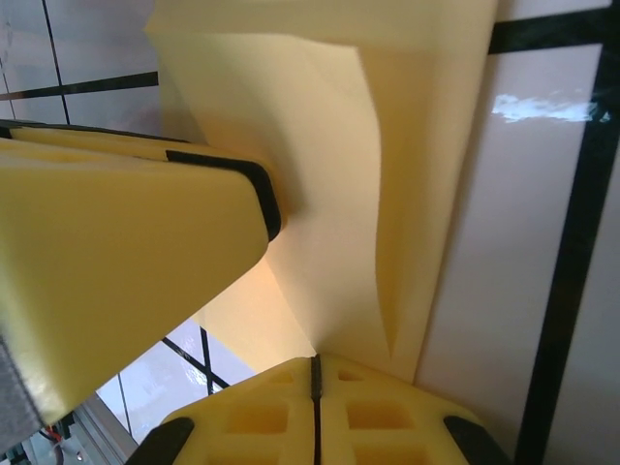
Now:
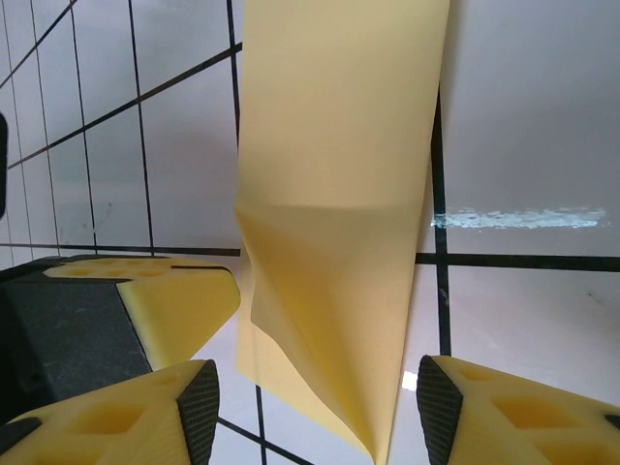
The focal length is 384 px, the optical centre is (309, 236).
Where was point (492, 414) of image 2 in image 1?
on the gripper
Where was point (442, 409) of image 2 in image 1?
on the gripper
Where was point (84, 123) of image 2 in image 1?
out of view
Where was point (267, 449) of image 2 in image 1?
[215, 384]
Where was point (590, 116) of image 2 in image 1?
out of view
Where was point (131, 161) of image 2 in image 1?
out of view
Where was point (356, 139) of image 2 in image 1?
out of view
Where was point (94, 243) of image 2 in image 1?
[5, 90]
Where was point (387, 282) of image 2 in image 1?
[441, 109]
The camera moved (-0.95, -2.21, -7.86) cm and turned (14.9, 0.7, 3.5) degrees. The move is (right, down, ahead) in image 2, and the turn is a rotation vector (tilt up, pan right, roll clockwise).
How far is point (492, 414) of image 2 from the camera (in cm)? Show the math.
Match in image 1: it moves with the camera, so can't triangulate
Depth by eye: about 6.3 cm
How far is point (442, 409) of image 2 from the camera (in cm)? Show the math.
Match in image 1: it moves with the camera, so can't triangulate
Depth by eye: about 7.7 cm
